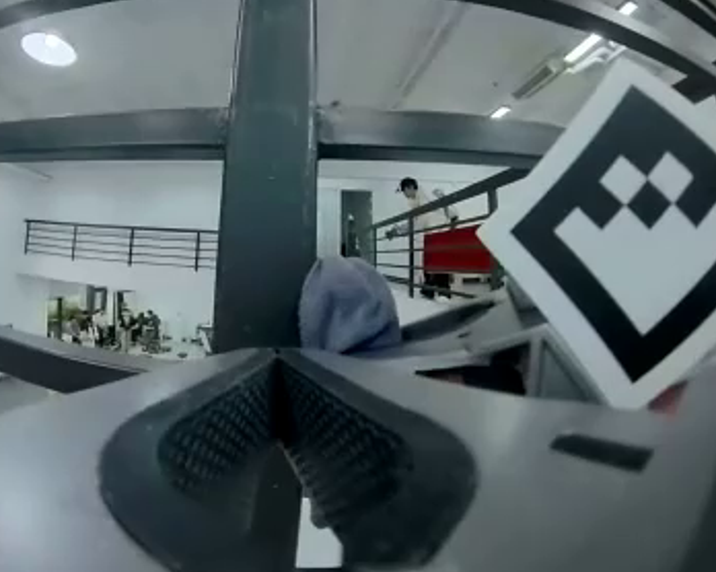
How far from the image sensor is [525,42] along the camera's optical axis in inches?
137.94

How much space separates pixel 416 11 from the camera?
3.075 m

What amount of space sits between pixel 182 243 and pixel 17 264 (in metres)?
4.378

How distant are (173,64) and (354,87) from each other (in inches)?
130.39

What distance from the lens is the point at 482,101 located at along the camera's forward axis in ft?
17.463

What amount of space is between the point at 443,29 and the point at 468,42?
0.548m

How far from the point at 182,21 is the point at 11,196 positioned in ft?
19.611

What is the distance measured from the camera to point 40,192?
4.754 m

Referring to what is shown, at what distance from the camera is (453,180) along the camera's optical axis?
6.745 metres

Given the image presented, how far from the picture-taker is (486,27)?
3256 mm

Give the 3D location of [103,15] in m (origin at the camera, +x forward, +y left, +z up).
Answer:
(2.039, 3.095, 3.292)

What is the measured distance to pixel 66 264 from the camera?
5.062 meters

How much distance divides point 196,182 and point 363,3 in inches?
192.41

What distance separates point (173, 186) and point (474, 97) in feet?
21.162

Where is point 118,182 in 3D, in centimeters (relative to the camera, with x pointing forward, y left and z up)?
(529.6, 528.1, 207.5)

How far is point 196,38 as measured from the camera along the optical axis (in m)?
3.030

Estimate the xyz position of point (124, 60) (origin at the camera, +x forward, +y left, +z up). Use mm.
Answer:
(3029, 3525, 3363)

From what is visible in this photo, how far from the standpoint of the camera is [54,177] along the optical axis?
483.7 cm
